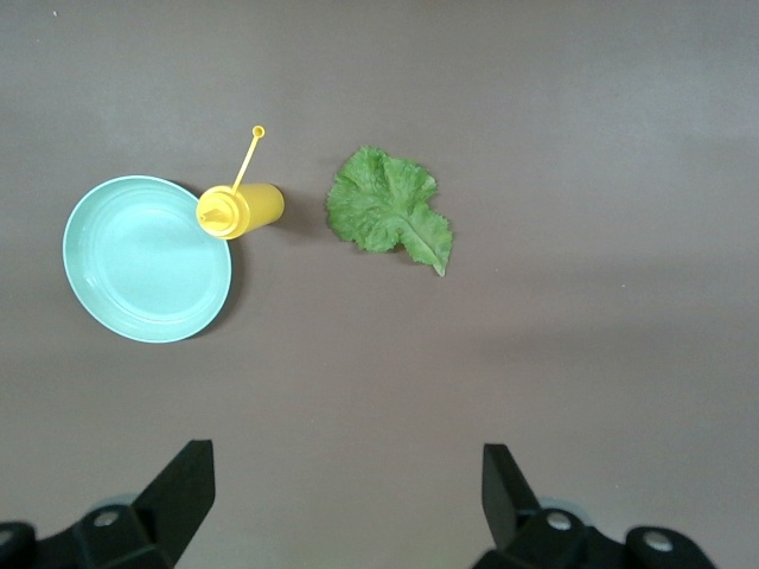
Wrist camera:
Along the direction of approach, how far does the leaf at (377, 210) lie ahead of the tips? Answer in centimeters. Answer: about 38.4 cm
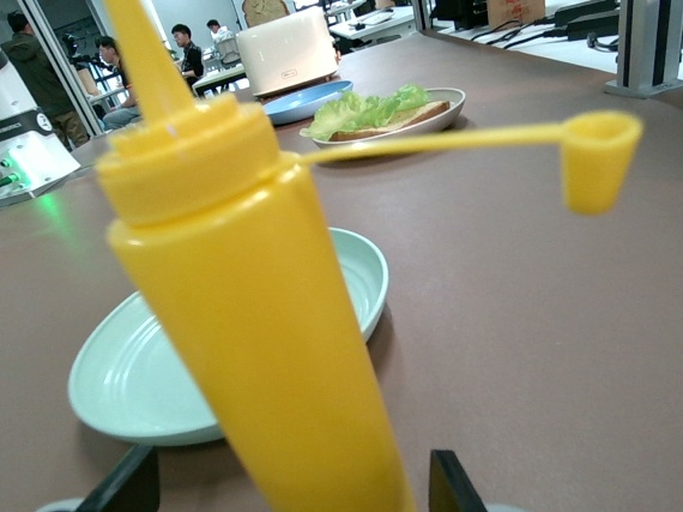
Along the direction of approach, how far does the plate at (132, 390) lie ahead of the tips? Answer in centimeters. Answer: about 10.3 cm
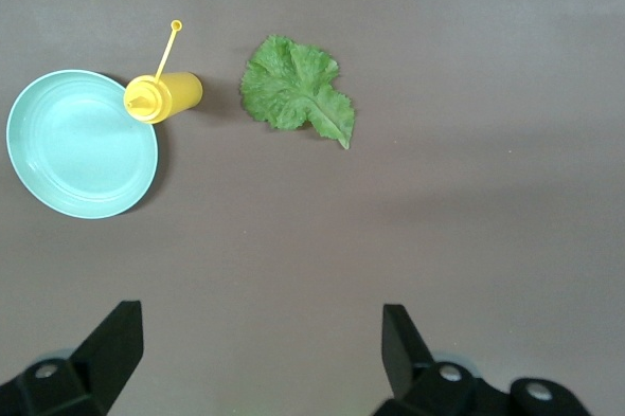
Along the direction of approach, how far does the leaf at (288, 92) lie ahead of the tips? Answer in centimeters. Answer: about 38.1 cm
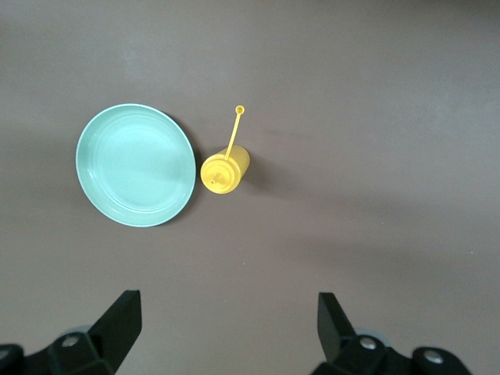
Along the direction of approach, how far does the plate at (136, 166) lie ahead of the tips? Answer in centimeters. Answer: about 34.9 cm
